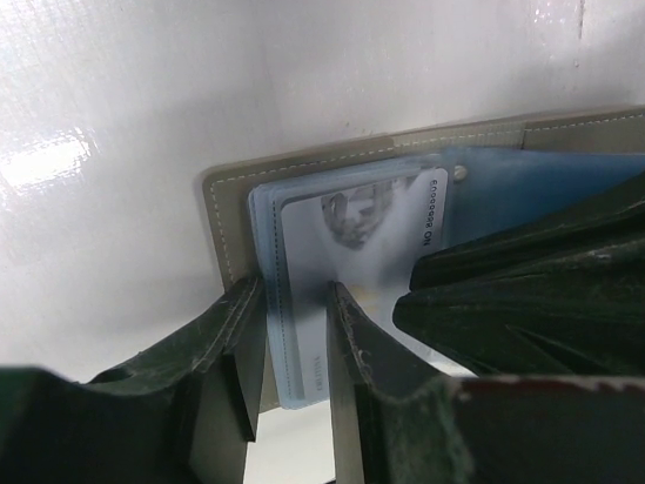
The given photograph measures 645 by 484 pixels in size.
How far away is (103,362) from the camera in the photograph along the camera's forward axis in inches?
5.95

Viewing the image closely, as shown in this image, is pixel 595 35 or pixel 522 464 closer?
pixel 522 464

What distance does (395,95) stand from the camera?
132 mm

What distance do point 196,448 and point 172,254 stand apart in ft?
0.27

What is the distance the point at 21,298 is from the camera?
5.14 inches

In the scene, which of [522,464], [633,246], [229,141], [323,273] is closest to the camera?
[522,464]

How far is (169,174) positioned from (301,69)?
0.04 m

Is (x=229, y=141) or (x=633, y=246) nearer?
(x=633, y=246)

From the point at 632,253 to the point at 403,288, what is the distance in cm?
7.1

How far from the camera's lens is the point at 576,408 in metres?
0.03

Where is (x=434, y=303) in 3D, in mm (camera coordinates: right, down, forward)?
(32, 18, 133)

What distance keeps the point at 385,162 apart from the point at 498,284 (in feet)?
0.16

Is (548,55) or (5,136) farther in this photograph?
(548,55)

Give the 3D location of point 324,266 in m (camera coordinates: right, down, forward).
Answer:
(0.001, 0.008, 0.145)

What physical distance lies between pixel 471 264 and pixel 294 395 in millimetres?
81

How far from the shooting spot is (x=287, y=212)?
133mm

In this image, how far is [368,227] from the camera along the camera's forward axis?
143mm

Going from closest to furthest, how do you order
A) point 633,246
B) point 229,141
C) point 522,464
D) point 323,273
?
point 522,464, point 633,246, point 229,141, point 323,273

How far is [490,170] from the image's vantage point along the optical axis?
0.477 feet

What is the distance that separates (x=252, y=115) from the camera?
0.403 feet

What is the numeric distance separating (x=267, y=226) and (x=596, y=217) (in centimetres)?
8.6

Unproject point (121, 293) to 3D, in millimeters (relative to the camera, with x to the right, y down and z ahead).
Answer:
(-62, 16, 139)

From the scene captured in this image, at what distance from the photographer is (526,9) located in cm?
13.0
